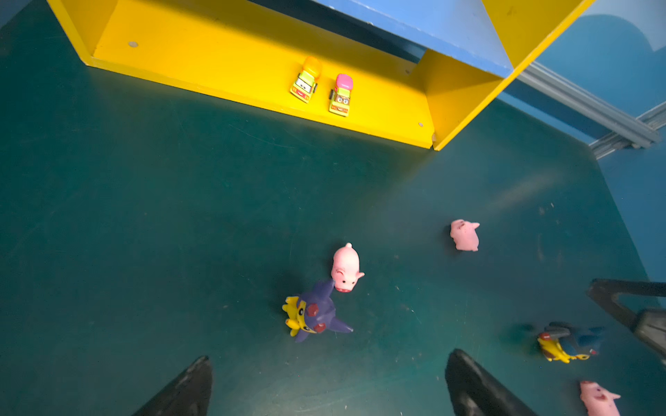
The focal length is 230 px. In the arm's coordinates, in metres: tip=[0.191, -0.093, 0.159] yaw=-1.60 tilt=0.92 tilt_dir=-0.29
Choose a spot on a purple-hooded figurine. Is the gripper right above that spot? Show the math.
Purple-hooded figurine: at (310, 308)
Where the gripper would land: (274, 350)
Gap right in the picture: about 0.020 m
Gap up in the picture: about 0.031 m
Picture right, in the arm's axes = (cos(yaw), sin(yaw)) = (cos(-1.60), sin(-1.60)) = (-0.029, -1.000)
Picture up, in the arm's axes = (-sin(yaw), cos(yaw)) = (1.000, -0.029)
Move = gap right * picture right + gap up * picture up = 0.020 * (-0.029, -1.000) + 0.031 * (1.000, -0.029) = (0.030, -0.021) m
New position = tip + move = (0.191, -0.093) + (0.030, -0.021) = (0.221, -0.114) m
Distance to move = sqrt(0.030^2 + (-0.021)^2) = 0.037 m
Lined up (within 0.02 m)? 0.037 >= 0.02, so no
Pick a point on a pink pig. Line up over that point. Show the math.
Pink pig: at (345, 273)
Where the gripper would land: (274, 350)
Gap right in the picture: about 0.065 m
Gap up in the picture: about 0.068 m
Picture right, in the arm's axes = (cos(yaw), sin(yaw)) = (cos(-1.60), sin(-1.60)) = (-0.029, -1.000)
Picture up, in the arm's axes = (-sin(yaw), cos(yaw)) = (1.000, -0.029)
Move = gap right * picture right + gap up * picture up = 0.065 * (-0.029, -1.000) + 0.068 * (1.000, -0.029) = (0.066, -0.067) m
New position = tip + move = (0.191, -0.093) + (0.066, -0.067) = (0.257, -0.160) m
Distance to move = sqrt(0.066^2 + (-0.067)^2) = 0.094 m
Lined up to begin with (within 0.02 m)? 0.094 >= 0.02, so no
